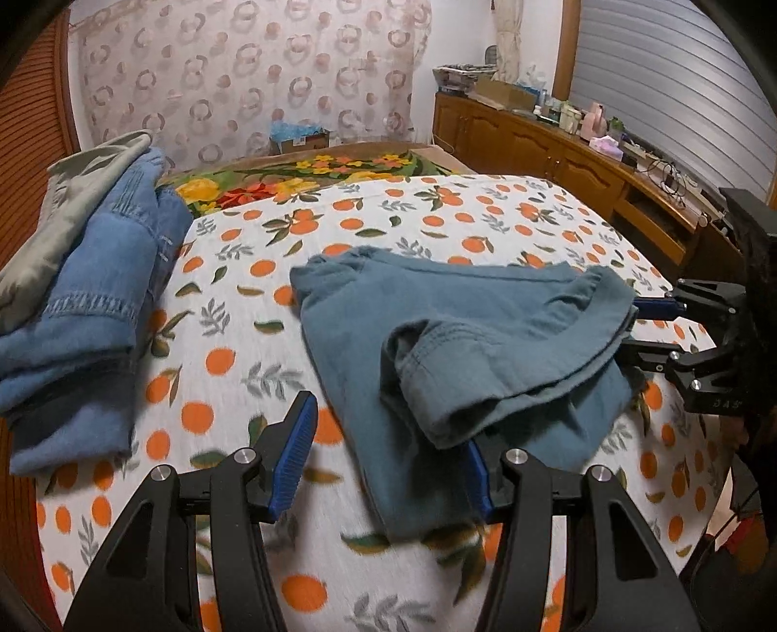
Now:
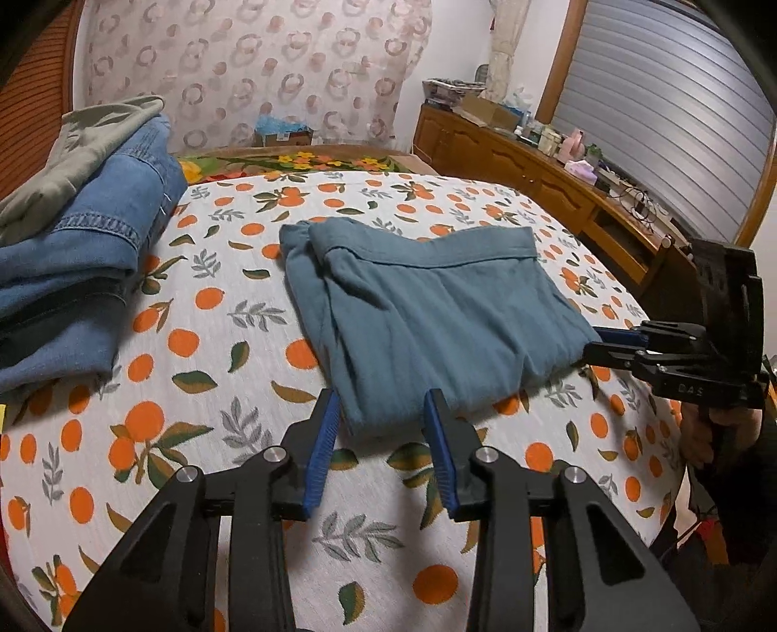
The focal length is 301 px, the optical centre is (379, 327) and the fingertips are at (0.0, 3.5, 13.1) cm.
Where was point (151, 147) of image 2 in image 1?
[136, 195]
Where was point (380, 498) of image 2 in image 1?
[413, 577]
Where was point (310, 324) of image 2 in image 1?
[331, 389]
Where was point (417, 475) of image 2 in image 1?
[452, 554]
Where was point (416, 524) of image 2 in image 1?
[450, 602]
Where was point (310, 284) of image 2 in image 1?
[329, 338]
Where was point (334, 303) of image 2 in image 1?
[357, 361]
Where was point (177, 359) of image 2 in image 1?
[193, 436]
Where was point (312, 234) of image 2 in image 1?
[328, 274]
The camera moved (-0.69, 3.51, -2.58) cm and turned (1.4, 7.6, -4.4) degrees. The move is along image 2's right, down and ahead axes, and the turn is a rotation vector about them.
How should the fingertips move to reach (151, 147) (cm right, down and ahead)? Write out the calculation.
In image 1: (136, 195)
Lens distortion: too large to triangulate
Depth by eye ≈ 14.6 cm
Right of the camera ≈ -17.2 cm
Down from the camera ≈ -13.6 cm
Offset = (right, down, depth) - fingertips = (-17.2, -13.6, 14.6) - (0.0, 3.5, 13.1) = (-17.2, -17.1, 1.5) cm
Between the fingers? no
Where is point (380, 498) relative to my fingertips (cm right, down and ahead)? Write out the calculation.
In image 1: (413, 577)
Lens distortion: too large to triangulate
Depth by eye ≈ 12.0 cm
Right of the camera ≈ 0.1 cm
Down from the camera ≈ 7.7 cm
Offset = (right, down, depth) - fingertips = (0.1, 7.7, 12.0) - (0.0, 3.5, 13.1) = (0.1, 4.2, -1.1) cm
Between the fingers? no
